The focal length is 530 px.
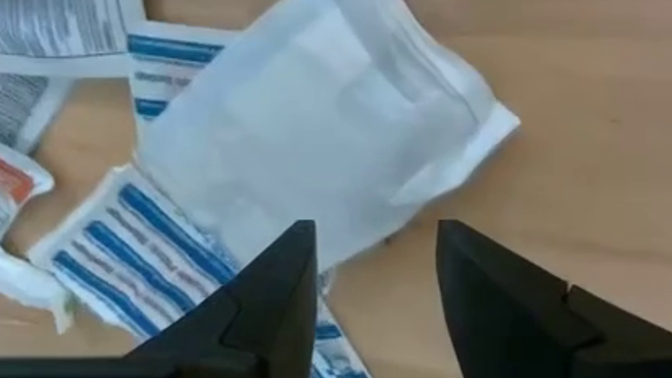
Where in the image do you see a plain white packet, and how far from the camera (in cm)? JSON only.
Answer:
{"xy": [310, 131], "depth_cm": 12.1}

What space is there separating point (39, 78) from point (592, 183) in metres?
0.139

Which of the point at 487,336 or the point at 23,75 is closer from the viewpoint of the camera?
the point at 487,336

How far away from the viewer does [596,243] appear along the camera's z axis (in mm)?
116

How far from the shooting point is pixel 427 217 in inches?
4.97

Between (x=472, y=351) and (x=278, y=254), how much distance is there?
0.122 ft

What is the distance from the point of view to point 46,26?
121mm

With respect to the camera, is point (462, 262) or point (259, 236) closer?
point (462, 262)

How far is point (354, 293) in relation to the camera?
0.467ft

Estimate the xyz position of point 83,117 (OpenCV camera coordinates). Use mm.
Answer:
(-69, -20, 144)

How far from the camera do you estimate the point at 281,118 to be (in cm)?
12.2

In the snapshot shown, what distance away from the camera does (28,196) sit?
15.8 cm

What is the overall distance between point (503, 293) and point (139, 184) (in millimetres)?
105

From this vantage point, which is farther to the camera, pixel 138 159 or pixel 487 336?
pixel 138 159

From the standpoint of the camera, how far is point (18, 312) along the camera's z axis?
18.9 cm

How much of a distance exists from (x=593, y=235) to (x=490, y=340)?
4.8 cm

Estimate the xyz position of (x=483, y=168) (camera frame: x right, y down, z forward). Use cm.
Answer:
(3.3, -0.5, 11.7)

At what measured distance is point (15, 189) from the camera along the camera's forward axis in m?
0.158
